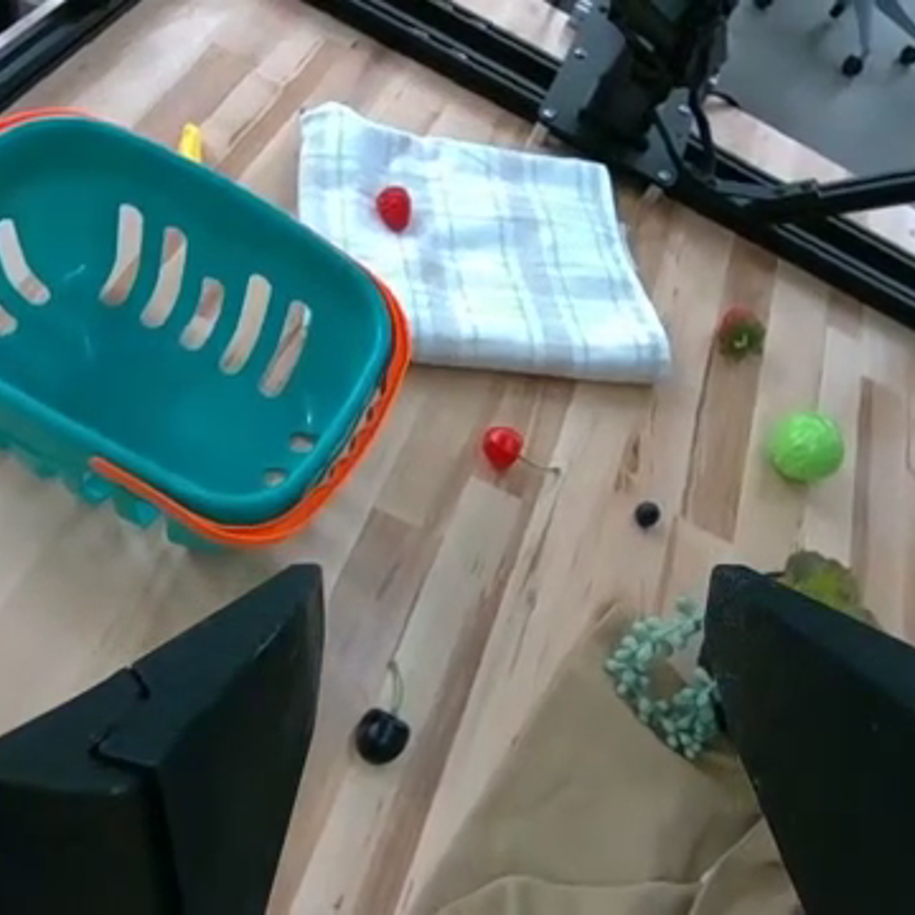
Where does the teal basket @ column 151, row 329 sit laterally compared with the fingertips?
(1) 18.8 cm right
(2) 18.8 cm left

(2)

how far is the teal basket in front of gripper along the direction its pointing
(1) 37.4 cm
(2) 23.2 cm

(1)

